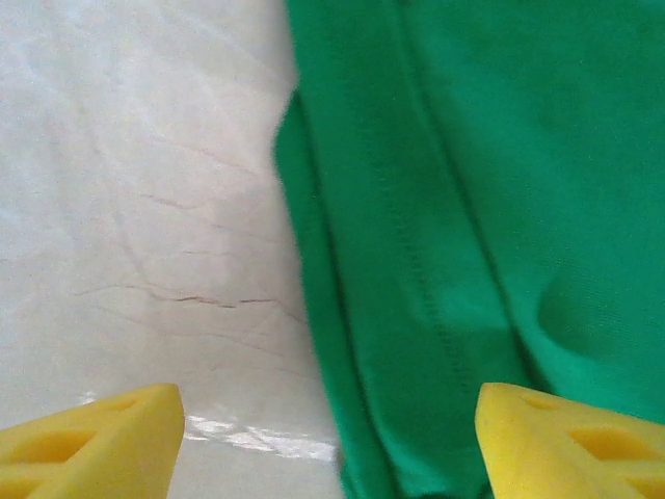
Q1. Between the bare table located at x=136, y=207 and the point at x=541, y=273, what's the distance?
A1. 12cm

Q2. Please determine how far apart the point at x=282, y=35 and the point at x=307, y=107 are.
A2. 2cm

Q3. How far from the camera would you say the point at x=503, y=217 is?
A3. 12cm

Q4. Quick one: depth of the bare table located at x=136, y=207?
A4. 11cm

Q5. How much is the distance from the point at x=503, y=217 to the point at x=442, y=138?
A5. 3cm

Q6. Tell me the distance between the camera and the point at x=442, y=138.
A6. 12cm

Q7. what depth is the point at x=282, y=35 at
A7. 12cm

